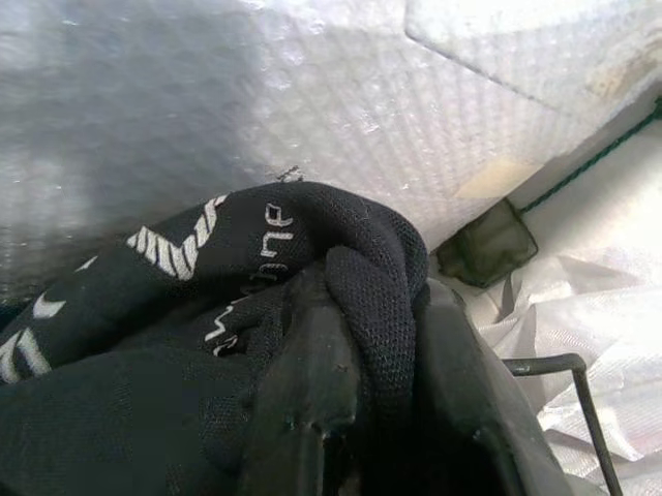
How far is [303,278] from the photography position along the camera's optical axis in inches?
3.48

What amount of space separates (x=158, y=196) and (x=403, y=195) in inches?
4.72

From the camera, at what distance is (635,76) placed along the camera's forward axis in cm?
22.3

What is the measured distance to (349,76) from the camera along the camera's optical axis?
0.131 metres

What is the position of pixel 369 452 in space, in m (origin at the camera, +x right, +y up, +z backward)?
(0.005, -0.028, -0.058)

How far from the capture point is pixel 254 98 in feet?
0.399

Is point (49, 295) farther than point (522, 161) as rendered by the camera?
No

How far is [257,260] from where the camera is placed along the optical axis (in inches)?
4.20

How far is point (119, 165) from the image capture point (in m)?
0.121

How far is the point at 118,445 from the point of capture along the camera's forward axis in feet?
0.298

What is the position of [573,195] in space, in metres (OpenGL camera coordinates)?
(0.219, 0.047, -0.385)

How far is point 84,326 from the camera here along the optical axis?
125 millimetres

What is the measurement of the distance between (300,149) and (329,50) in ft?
0.121

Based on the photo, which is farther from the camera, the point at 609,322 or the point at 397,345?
the point at 609,322

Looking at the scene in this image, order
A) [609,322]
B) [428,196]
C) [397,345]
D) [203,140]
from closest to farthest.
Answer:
1. [397,345]
2. [203,140]
3. [428,196]
4. [609,322]

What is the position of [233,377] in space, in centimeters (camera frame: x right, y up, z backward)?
(-2.1, -2.7, -8.9)

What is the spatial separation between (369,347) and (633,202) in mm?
379

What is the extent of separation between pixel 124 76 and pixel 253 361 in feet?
0.244

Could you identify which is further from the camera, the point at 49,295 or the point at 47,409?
the point at 49,295

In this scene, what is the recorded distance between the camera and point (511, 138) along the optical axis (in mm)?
215

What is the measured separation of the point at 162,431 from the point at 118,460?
0.035 ft

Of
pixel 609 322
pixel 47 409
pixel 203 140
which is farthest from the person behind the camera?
pixel 609 322

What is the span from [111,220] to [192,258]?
45mm
